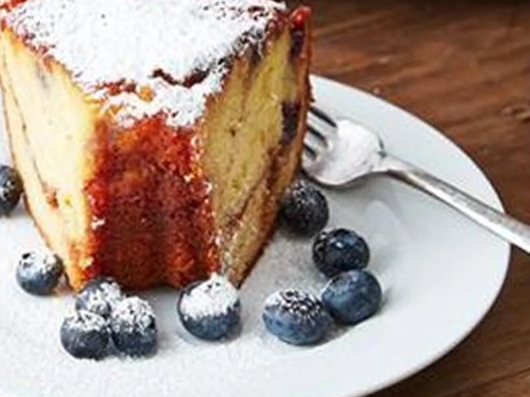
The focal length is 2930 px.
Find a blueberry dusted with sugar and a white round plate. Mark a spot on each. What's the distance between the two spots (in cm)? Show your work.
Blueberry dusted with sugar: at (296, 317), depth ≈ 72.6 cm
White round plate: at (190, 380), depth ≈ 71.5 cm
Offset across the image ≈ 3.0 cm
Depth offset = 72.6 − 71.5 = 1.1 cm
Straight-line distance = √(offset across the image² + depth offset²) = √(3.0² + 1.1²) = 3.2 cm
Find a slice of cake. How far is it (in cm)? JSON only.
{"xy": [147, 107], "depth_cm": 73.4}
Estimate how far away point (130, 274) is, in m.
0.758
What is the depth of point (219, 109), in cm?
74.3
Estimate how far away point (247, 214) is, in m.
0.767
